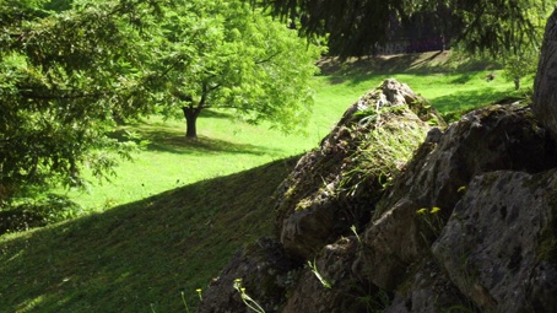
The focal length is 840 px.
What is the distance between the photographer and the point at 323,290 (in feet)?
15.3

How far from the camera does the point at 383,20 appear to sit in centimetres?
1004

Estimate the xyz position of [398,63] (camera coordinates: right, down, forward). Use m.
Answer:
(9.76, -7.61, 68.37)

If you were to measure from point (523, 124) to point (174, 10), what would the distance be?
50.6ft

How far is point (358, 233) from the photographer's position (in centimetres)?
495

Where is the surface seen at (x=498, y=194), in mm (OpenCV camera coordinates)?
(978, 169, 3725)

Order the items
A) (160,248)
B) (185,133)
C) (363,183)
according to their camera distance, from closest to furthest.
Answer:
(363,183) → (160,248) → (185,133)

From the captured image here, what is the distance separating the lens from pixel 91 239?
46.7 feet

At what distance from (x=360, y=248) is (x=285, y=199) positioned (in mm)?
1128

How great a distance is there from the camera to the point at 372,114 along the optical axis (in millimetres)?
5608

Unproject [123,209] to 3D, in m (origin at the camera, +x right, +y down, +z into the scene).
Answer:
(-2.88, 0.98, 15.61)

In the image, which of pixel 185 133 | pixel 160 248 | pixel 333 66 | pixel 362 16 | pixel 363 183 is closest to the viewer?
pixel 363 183

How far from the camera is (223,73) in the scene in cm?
3463

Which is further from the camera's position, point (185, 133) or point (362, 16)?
point (185, 133)

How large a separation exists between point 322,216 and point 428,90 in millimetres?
52298

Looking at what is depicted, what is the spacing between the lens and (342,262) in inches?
186

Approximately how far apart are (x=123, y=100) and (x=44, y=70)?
167 centimetres

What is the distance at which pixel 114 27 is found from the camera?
16164mm

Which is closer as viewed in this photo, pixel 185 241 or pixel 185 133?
pixel 185 241

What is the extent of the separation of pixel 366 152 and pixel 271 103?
30266mm

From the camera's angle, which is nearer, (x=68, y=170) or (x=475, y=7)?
(x=475, y=7)

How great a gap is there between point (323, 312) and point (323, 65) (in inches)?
2777

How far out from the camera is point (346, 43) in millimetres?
10176
